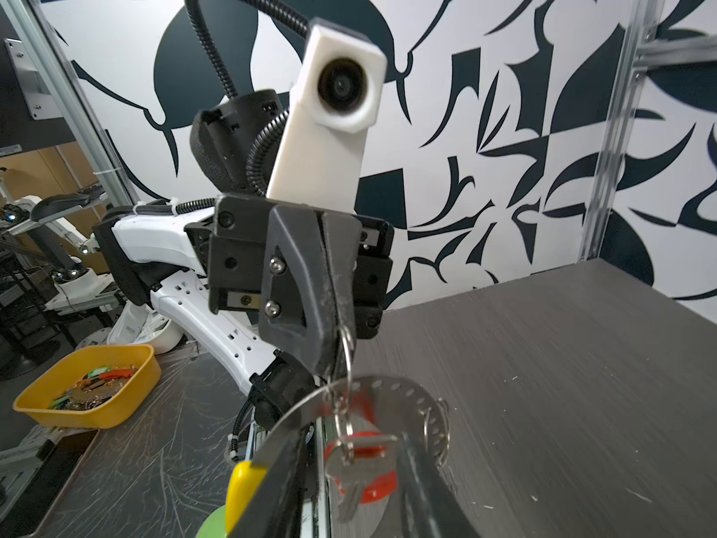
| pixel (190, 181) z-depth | 593 millimeters |
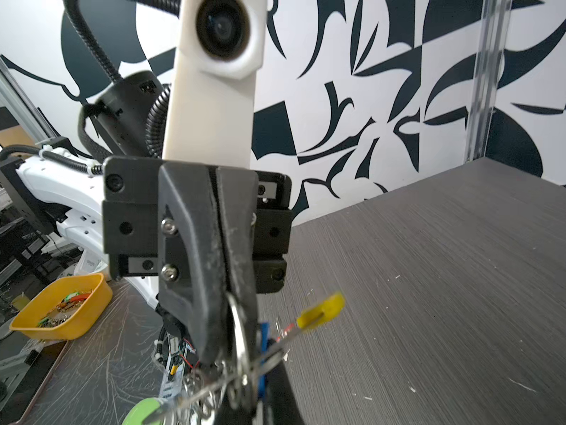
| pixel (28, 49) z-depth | 428 millimeters |
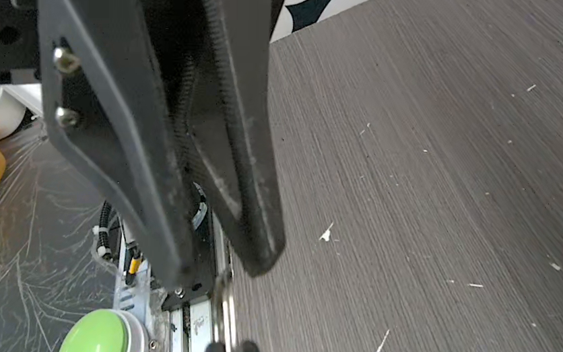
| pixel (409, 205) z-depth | 443 millimeters |
